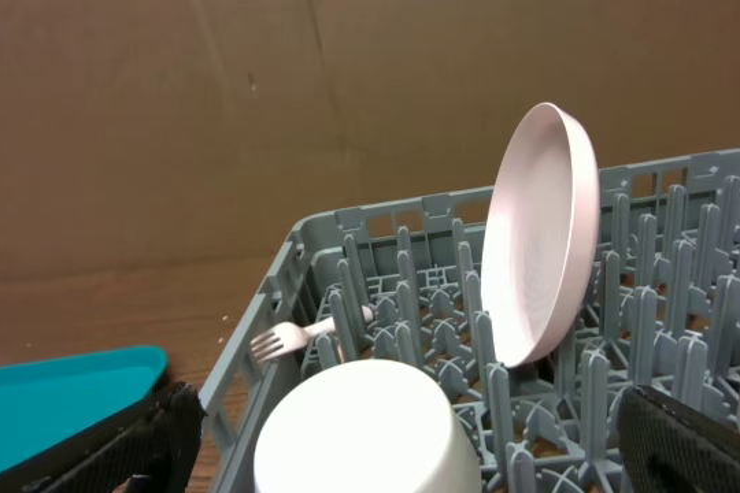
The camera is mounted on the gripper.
So is the white bowl @ (541, 226) left of the fingers, or right of them?
Answer: Right.
how far sideways is the grey rack @ (721, 223) from the tool tip
Answer: Right by 288 millimeters.
In the approach direction, what's the distance between the fingertips and the grey rack @ (721, 223)?
Answer: Approximately 311 millimeters.
Tell me whether the jaws would still fall short of the white bowl @ (541, 226) once pushed 200 millimeters along their axis. (yes/no)
Answer: Yes.
